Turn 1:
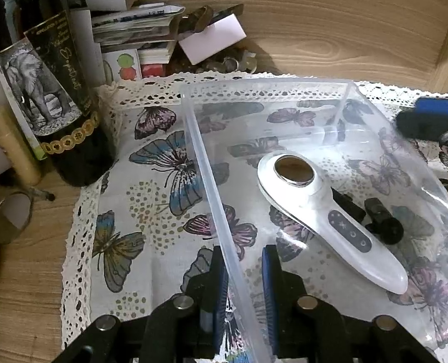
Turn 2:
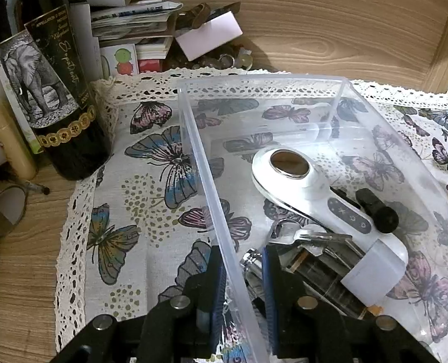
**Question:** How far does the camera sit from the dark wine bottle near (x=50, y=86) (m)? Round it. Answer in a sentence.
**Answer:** As far as I can tell, the dark wine bottle near (x=50, y=86) is 0.16 metres from the camera.

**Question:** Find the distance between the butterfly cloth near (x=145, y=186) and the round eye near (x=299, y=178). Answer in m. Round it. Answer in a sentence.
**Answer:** Taking depth into account, the butterfly cloth near (x=145, y=186) and the round eye near (x=299, y=178) are 0.13 metres apart.

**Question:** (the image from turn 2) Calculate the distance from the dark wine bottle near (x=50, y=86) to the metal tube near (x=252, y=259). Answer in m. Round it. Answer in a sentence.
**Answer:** The straight-line distance between the dark wine bottle near (x=50, y=86) and the metal tube near (x=252, y=259) is 0.20 metres.

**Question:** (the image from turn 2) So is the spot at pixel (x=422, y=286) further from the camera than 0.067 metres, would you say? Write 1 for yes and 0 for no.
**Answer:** 1

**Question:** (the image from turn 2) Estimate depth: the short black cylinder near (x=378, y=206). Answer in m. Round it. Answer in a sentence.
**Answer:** The short black cylinder near (x=378, y=206) sits 0.18 metres from the camera.

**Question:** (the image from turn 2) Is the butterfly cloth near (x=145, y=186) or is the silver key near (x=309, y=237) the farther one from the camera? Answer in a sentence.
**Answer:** Of the butterfly cloth near (x=145, y=186) and the silver key near (x=309, y=237), the one farther from the camera is the butterfly cloth.

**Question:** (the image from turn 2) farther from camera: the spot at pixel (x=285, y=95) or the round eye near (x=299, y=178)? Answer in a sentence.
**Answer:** For the spot at pixel (x=285, y=95) versus the round eye near (x=299, y=178), the deeper object is the spot at pixel (x=285, y=95).

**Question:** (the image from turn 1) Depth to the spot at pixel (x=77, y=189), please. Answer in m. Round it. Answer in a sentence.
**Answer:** From where the picture was taken, the spot at pixel (x=77, y=189) is about 0.24 metres away.

